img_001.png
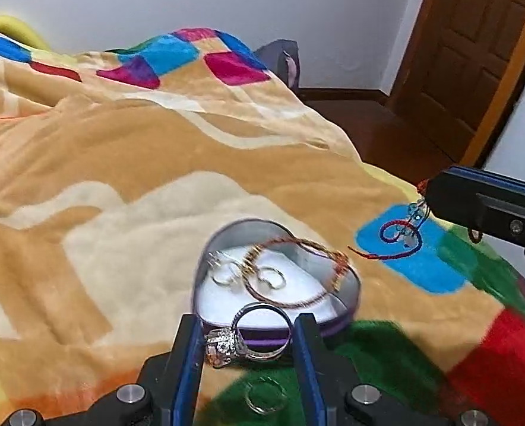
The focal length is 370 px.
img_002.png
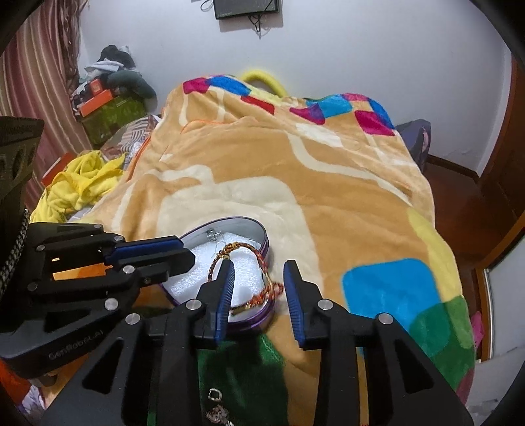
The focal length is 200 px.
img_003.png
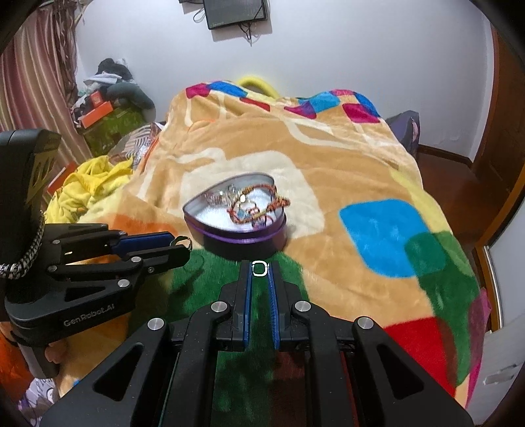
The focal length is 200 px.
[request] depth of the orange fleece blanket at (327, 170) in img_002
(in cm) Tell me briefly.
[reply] About 24.5 centimetres.
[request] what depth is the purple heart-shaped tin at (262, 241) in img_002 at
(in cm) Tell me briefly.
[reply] Somewhere near 16.2 centimetres.
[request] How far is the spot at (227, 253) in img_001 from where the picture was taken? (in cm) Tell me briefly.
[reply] Estimated at 23.8 centimetres.
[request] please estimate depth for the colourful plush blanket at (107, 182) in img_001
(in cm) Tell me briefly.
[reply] Close to 27.5 centimetres.
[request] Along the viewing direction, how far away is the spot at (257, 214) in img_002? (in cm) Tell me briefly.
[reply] Roughly 21.9 centimetres.
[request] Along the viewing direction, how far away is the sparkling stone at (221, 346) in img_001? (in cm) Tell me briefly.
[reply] About 15.7 centimetres from the camera.
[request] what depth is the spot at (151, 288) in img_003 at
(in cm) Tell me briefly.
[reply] 15.9 centimetres or so.
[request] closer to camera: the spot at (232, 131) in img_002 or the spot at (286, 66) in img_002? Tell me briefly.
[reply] Going with the spot at (232, 131) in img_002.
